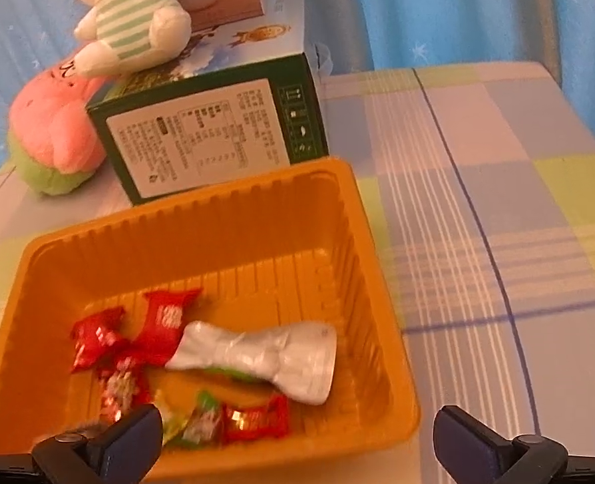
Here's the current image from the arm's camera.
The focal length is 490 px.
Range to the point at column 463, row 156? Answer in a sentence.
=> The distance between the camera and the point at column 463, row 156 comes out to 44.9 centimeters.
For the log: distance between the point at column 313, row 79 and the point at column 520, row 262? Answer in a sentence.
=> Measured point to point, the point at column 313, row 79 and the point at column 520, row 262 are 22.1 centimeters apart.
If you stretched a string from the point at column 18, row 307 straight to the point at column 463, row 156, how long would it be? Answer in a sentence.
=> As the crow flies, the point at column 18, row 307 to the point at column 463, row 156 is 40.6 centimeters.
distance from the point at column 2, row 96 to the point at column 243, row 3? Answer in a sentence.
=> The Euclidean distance from the point at column 2, row 96 to the point at column 243, row 3 measures 85.1 centimeters.
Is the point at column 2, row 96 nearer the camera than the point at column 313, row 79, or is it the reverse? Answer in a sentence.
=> When the point at column 2, row 96 and the point at column 313, row 79 are compared by distance to the camera, the closer is the point at column 313, row 79.
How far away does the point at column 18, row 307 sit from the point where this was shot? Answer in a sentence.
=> From the viewpoint of this photo, the point at column 18, row 307 is 33.0 centimeters away.
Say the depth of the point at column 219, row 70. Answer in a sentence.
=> Along the camera's viewing axis, the point at column 219, row 70 is 39.3 centimeters out.
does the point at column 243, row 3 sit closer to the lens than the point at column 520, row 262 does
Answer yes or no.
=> No
